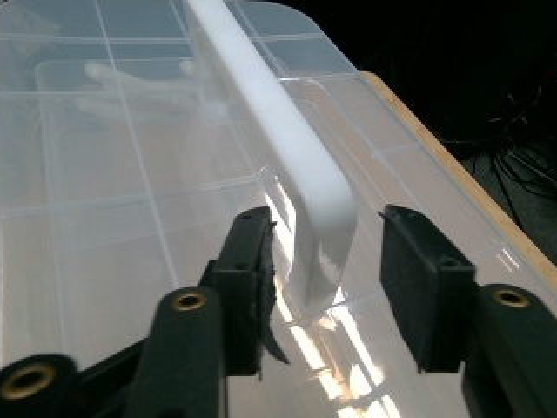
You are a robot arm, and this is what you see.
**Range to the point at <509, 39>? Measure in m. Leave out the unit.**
1.257

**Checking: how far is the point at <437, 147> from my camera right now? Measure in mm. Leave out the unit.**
506

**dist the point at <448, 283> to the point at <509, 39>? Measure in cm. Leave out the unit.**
153.2

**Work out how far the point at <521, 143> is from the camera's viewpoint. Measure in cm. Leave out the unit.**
172.3

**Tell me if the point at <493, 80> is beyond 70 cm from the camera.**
Yes

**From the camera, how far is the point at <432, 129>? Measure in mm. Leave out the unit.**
1596

